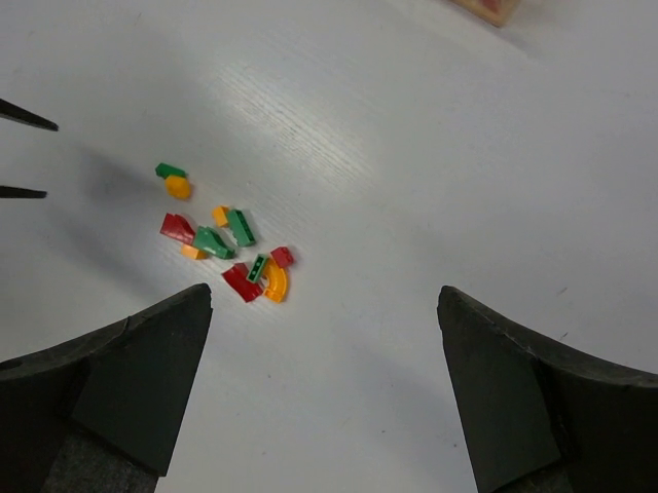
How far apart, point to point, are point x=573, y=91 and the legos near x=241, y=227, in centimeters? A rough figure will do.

About 29 centimeters.

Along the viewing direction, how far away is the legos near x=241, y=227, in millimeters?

About 339 millimeters.

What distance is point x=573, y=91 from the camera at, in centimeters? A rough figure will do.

About 32 centimeters.

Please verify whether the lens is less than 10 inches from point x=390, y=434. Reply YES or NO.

NO.

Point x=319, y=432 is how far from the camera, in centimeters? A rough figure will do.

About 34 centimeters.

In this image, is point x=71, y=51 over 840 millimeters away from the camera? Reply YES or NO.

NO.

